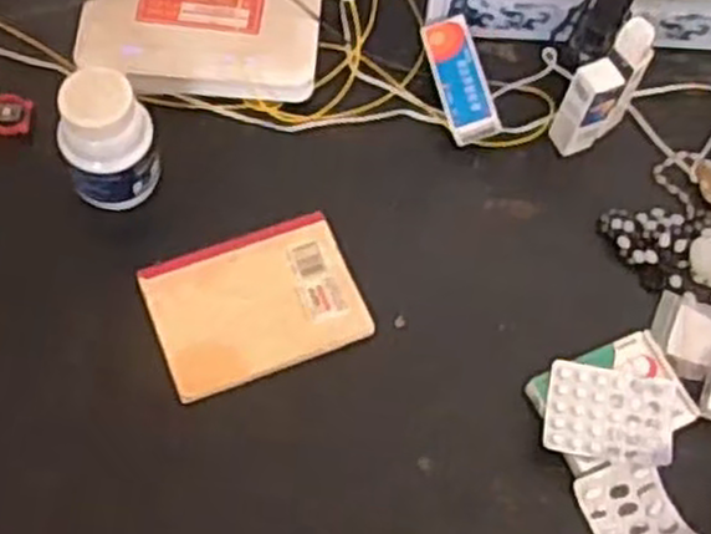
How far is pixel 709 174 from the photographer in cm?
79.5

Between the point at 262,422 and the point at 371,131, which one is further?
the point at 371,131

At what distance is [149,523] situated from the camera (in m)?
0.665

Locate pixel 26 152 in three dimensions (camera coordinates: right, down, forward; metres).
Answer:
(-0.258, -0.090, 0.759)

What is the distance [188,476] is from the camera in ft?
2.224

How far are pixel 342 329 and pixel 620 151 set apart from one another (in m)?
0.282

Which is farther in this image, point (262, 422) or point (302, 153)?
point (302, 153)

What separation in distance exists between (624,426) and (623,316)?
0.093 meters

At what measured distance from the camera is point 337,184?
80.9 cm

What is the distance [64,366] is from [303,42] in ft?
1.033

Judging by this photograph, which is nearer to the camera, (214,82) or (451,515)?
(451,515)

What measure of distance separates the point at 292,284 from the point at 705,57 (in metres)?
0.425

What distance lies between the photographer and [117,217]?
2.420ft

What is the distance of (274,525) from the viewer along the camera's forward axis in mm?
669

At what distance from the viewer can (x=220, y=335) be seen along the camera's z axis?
2.330 feet

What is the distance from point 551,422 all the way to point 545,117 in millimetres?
258

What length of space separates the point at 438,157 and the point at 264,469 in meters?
0.290

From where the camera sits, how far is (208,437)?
2.255 feet

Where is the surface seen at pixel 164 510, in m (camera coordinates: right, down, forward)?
(-0.130, 0.166, 0.669)

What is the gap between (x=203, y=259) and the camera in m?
0.739

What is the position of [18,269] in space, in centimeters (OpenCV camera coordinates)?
(-25.2, 0.2, 72.5)
